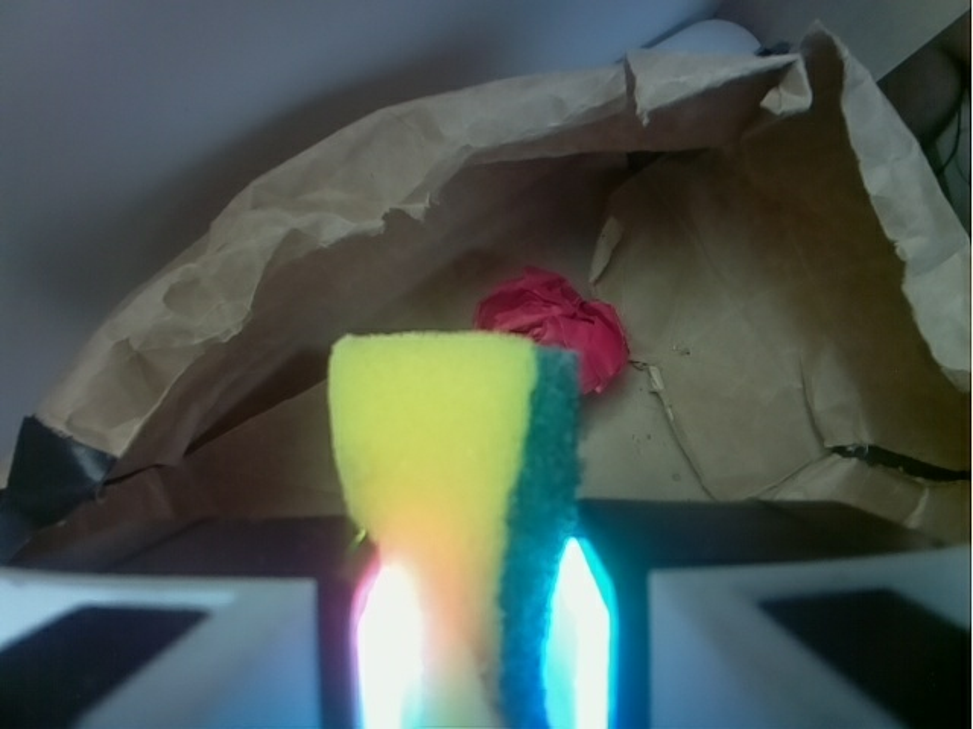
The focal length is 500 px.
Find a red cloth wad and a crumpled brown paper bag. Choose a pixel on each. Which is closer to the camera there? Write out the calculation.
Red cloth wad: at (558, 330), depth ~ 19.0 cm
Crumpled brown paper bag: at (762, 306), depth ~ 23.7 cm
Depths: 19.0 < 23.7
Closer: red cloth wad
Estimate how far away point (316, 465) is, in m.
0.229
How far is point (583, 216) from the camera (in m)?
0.246
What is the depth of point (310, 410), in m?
0.228
